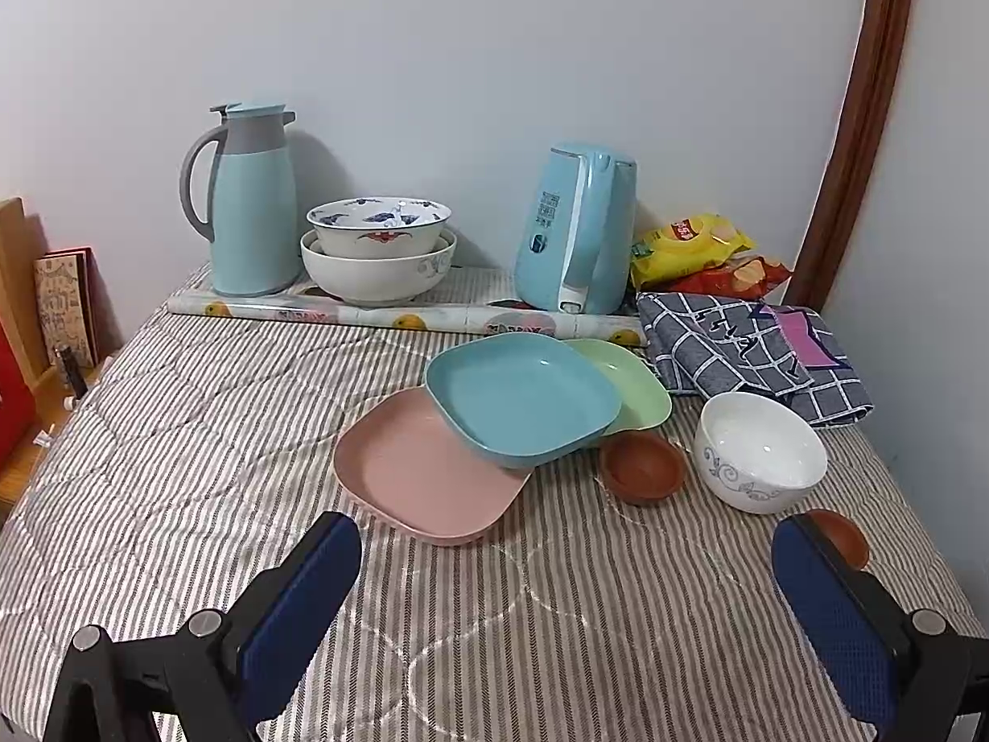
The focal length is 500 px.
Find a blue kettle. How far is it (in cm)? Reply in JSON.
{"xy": [580, 227], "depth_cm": 49.3}
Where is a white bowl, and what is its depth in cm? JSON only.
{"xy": [761, 449], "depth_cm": 43.7}
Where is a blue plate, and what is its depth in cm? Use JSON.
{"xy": [524, 398], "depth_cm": 42.1}
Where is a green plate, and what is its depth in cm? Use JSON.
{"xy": [636, 380], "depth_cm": 50.6}
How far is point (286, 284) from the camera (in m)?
0.566
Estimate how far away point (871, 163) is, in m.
0.635
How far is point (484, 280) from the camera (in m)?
0.674
